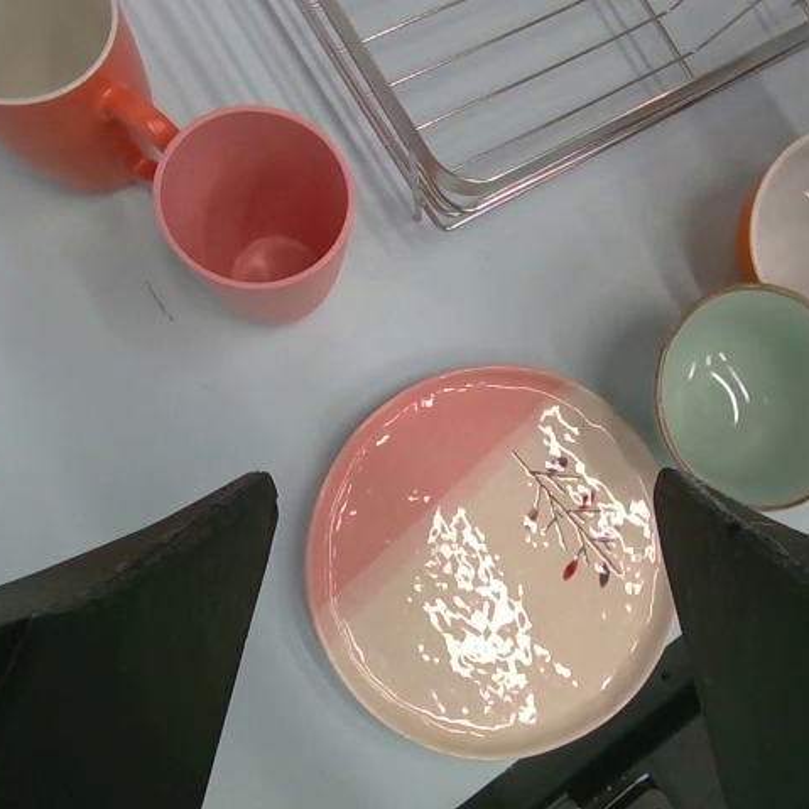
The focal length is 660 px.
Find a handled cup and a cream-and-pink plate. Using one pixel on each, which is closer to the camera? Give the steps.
Handled cup: pixel (26, 76), depth ≈ 31.4 cm
Cream-and-pink plate: pixel (490, 558), depth ≈ 35.8 cm
Depths: 31.4 < 35.8
Answer: handled cup
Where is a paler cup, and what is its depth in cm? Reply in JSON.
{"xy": [254, 211], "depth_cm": 33.2}
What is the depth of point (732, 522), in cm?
10.7
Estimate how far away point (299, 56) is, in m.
0.381
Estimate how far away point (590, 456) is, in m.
0.376
